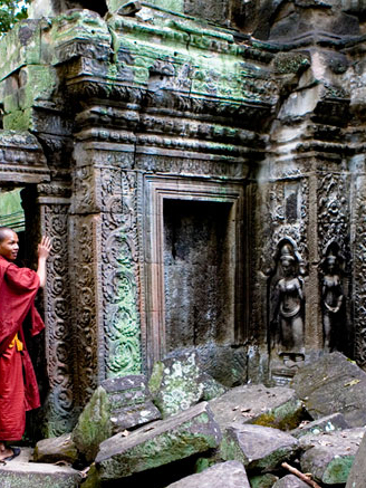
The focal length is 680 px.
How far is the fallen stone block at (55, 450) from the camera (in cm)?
549.6
